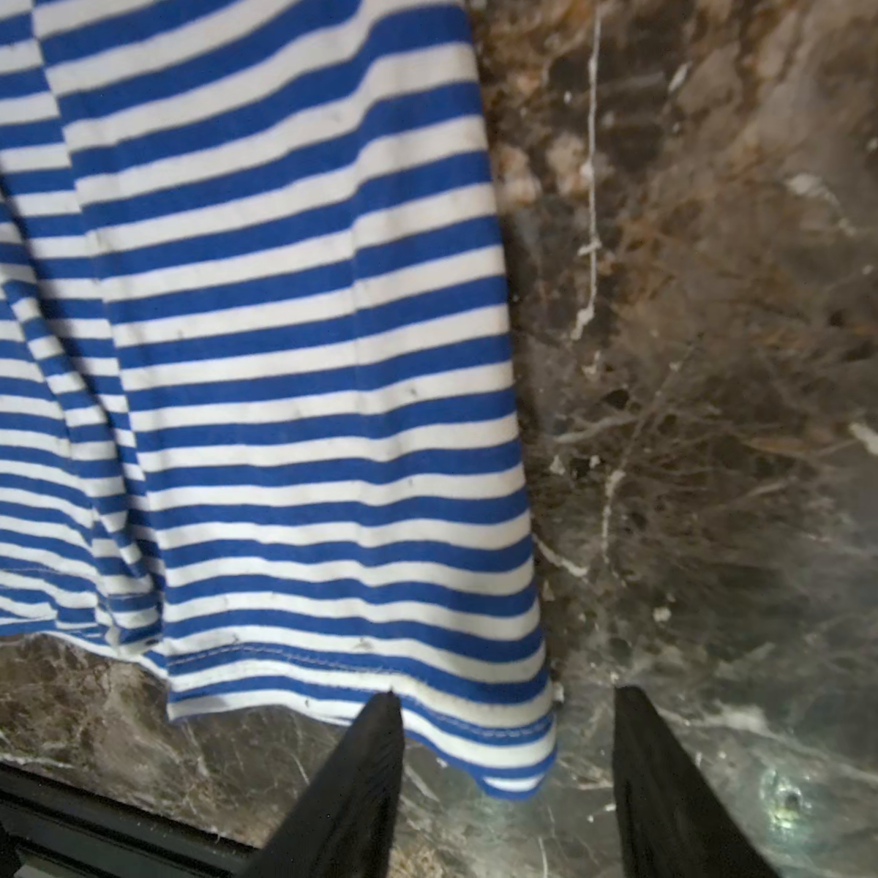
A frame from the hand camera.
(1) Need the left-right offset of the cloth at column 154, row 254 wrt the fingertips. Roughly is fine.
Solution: left 0.08 meters
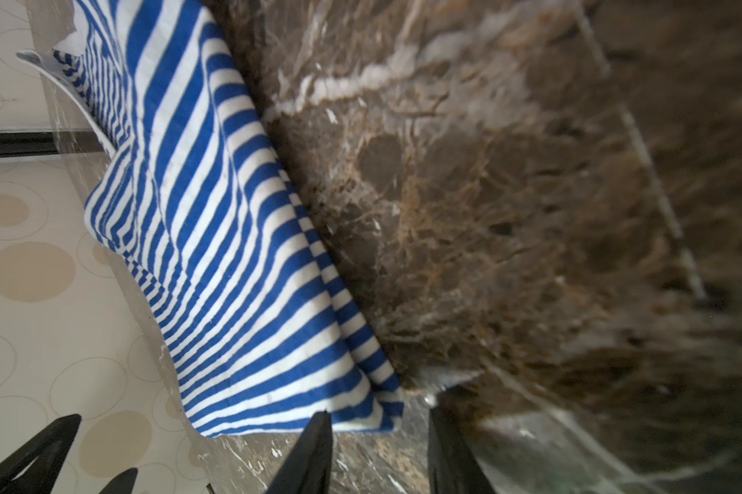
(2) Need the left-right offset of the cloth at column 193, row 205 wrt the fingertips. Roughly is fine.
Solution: left 0.09 meters
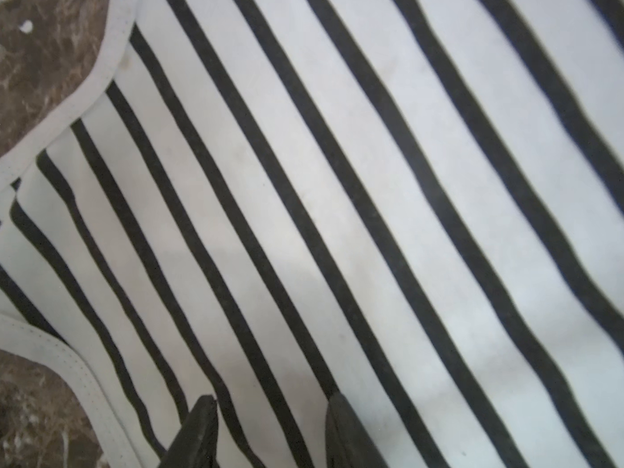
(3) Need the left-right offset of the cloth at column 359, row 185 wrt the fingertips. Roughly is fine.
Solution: right 0.03 meters
